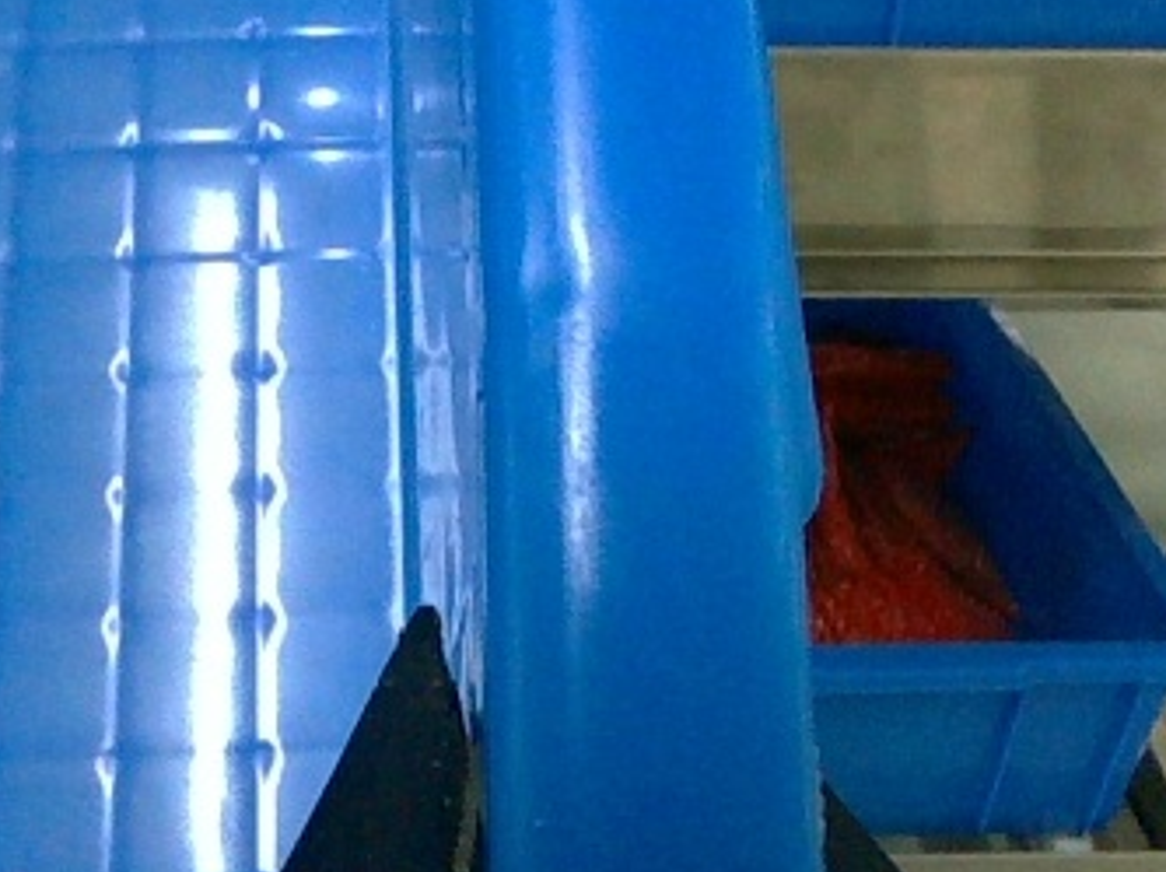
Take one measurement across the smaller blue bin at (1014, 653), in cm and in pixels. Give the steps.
True size: about 33.3 cm
Edge pixels: (1009, 334), (1018, 831)
Size in pixels = sqrt((1018 - 1009)^2 + (831 - 334)^2) = 497 px
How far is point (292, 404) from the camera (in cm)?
24.1
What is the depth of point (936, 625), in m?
0.932
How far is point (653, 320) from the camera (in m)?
0.075
